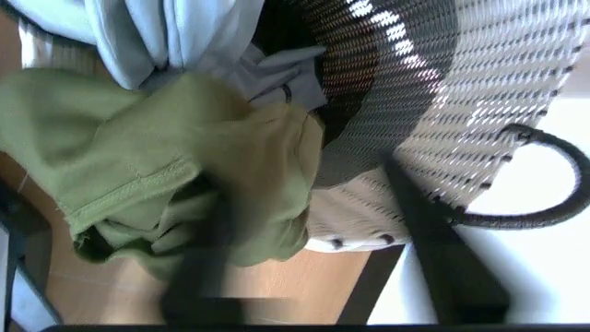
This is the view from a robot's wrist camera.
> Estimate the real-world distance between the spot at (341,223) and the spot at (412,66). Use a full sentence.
The real-world distance between the spot at (341,223) and the spot at (412,66) is approximately 15.8 inches.
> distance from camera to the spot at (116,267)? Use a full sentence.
Measured from the camera, the spot at (116,267) is 23.0 inches away.
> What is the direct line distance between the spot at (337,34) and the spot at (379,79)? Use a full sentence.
The real-world distance between the spot at (337,34) and the spot at (379,79) is approximately 5.7 inches.
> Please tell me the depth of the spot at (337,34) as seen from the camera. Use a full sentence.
The estimated depth of the spot at (337,34) from the camera is 25.6 inches.
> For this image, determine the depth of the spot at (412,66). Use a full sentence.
The z-distance from the camera to the spot at (412,66) is 21.3 inches.
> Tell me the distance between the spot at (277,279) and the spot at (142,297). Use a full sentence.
A string stretched from the spot at (277,279) to the spot at (142,297) would measure 11.2 inches.
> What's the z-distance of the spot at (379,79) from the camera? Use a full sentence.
In camera coordinates, the spot at (379,79) has a depth of 23.7 inches.
